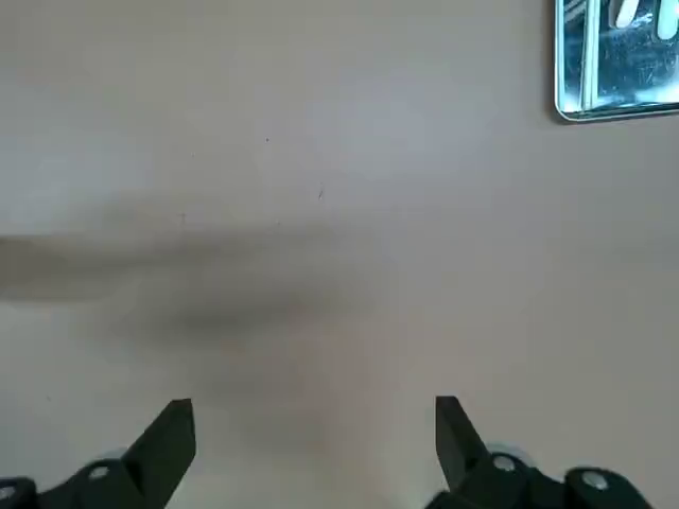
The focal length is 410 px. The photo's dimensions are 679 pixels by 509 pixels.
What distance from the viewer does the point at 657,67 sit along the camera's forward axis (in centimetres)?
51.5

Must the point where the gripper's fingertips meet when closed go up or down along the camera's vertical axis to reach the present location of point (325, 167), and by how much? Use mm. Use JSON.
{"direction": "up", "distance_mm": 174}

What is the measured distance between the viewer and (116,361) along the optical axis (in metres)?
0.608

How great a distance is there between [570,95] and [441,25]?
0.613ft

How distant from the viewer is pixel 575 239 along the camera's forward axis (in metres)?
0.561

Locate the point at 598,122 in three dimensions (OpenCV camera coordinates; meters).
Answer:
(0.338, -0.175, 0.533)

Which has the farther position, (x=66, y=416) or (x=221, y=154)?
(x=66, y=416)

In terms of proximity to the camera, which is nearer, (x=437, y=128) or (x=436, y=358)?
(x=437, y=128)

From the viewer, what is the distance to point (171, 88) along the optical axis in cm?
53.6

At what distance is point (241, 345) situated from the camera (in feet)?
1.966

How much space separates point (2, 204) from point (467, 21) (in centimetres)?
67.2

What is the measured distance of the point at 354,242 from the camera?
1.865 ft

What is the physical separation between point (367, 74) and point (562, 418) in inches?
22.39

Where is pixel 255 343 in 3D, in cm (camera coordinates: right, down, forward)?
(-12.5, 12.6, 59.8)

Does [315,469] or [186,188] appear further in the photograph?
[315,469]

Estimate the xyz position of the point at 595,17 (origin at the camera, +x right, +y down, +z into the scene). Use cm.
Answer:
(31.6, -29.6, 50.6)

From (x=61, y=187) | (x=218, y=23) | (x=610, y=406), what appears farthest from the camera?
(x=610, y=406)

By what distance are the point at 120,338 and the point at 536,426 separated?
0.633 meters

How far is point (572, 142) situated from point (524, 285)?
0.201 m

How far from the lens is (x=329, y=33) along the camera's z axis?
1.707 feet

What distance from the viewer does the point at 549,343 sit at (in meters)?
0.589

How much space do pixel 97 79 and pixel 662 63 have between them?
2.382 feet

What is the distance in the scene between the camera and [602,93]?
52.1cm

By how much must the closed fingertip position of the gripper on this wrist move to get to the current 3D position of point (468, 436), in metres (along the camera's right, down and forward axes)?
(0.044, -0.005, -0.042)

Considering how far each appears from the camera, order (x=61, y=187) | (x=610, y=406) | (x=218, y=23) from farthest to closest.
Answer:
(x=610, y=406) > (x=61, y=187) > (x=218, y=23)

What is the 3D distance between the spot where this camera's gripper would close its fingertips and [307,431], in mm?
514

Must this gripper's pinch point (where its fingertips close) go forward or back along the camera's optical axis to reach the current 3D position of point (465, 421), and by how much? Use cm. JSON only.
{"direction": "back", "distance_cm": 3.0}
